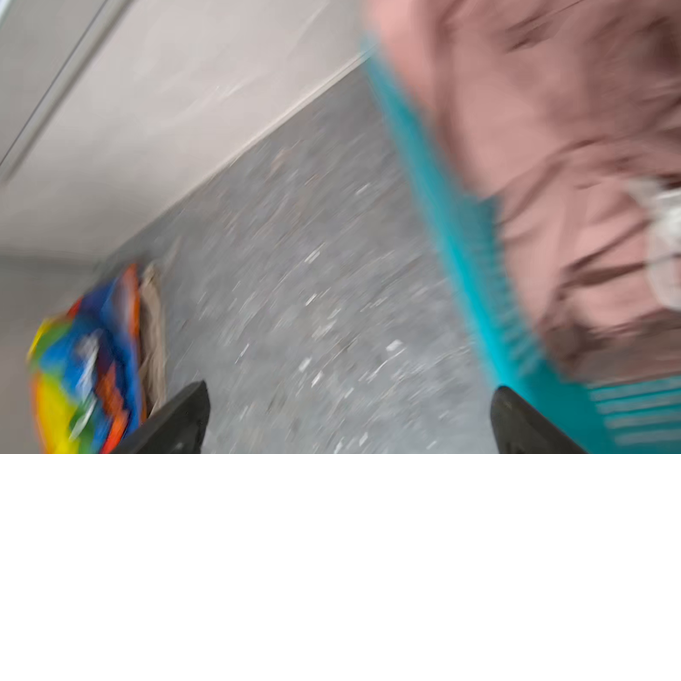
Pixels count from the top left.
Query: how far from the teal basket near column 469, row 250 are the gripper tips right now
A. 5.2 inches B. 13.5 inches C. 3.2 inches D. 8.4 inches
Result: A.
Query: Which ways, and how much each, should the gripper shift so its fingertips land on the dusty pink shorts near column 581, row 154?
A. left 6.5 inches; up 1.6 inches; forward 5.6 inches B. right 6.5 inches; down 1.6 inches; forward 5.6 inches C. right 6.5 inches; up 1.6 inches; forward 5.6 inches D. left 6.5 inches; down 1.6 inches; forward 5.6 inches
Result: C.
